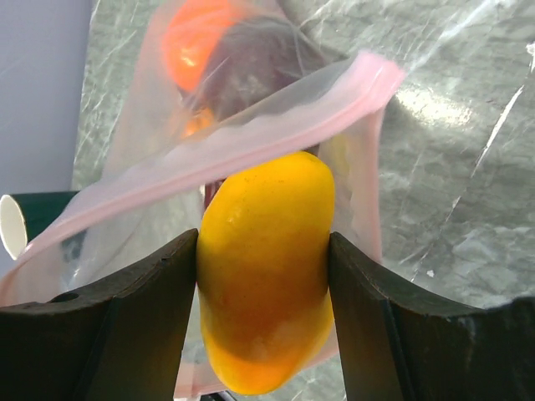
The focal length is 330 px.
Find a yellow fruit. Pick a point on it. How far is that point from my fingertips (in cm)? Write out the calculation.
Where the fingertips would meet: at (262, 239), depth ≈ 14.9 cm
Yellow fruit: at (266, 309), depth ≈ 12.3 cm
Ahead = object depth − fingertip depth = 12.3 − 14.9 = -2.6 cm
Right of the fingertips ≈ 0.2 cm
Down from the fingertips ≈ 2.3 cm
Straight-line distance = √(ahead² + right² + down²) = √((-2.6)² + 0.2² + 2.3²) = 3.5 cm
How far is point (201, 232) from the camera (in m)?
0.133
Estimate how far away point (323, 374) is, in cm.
30.9
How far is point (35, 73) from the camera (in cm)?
45.7
